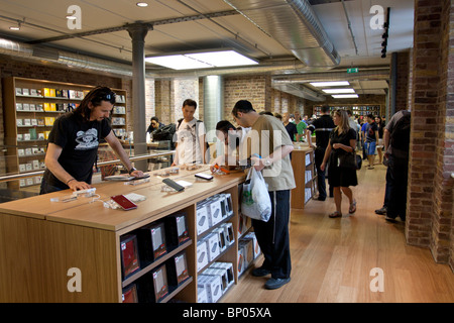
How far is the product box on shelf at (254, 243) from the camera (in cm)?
338.3
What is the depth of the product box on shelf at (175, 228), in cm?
213.3
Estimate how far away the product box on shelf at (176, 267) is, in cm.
213.5
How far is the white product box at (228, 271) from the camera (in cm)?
282.6
